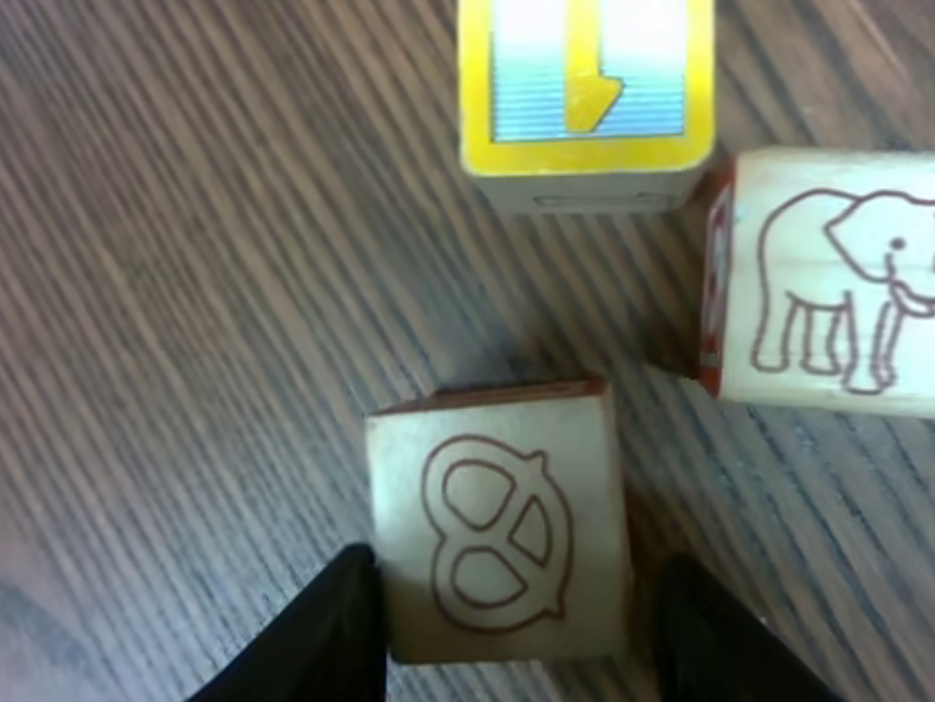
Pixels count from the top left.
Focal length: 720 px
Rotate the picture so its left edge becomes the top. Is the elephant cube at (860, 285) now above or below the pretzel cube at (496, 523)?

below

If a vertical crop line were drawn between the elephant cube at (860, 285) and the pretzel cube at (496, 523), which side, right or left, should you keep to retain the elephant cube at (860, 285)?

right

